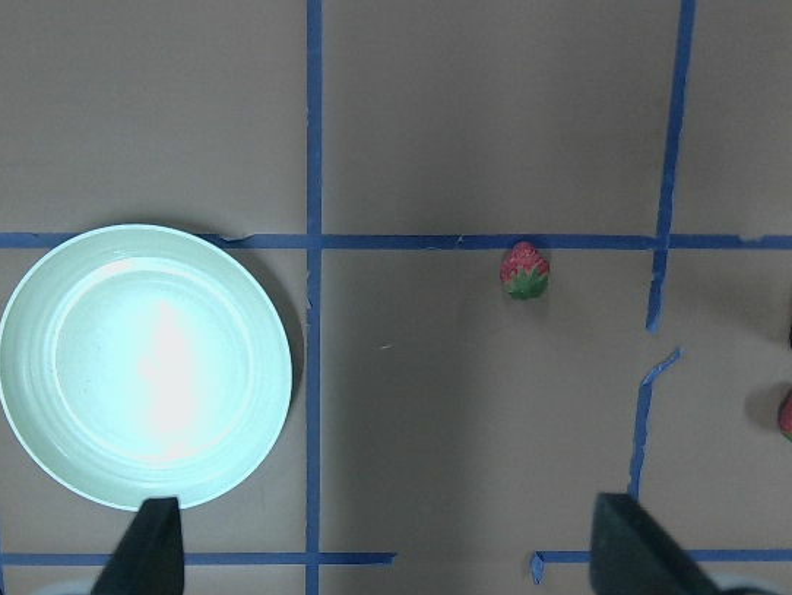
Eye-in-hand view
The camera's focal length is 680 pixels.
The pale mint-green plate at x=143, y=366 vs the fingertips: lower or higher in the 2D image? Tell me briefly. In the 2D image, the pale mint-green plate at x=143, y=366 appears higher than the fingertips.
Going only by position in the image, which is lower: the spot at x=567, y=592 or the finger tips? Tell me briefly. In the image, the spot at x=567, y=592 appears lower than the finger tips.
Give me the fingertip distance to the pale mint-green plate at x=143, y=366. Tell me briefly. That's about 34.2 centimetres.
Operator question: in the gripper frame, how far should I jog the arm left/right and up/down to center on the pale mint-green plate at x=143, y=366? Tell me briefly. Go 15.0 centimetres left and 3.8 centimetres down.
